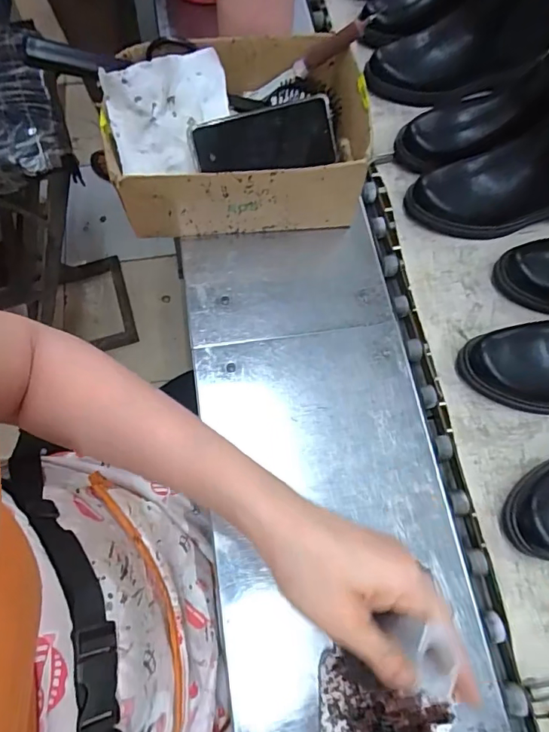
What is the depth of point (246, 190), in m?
0.511
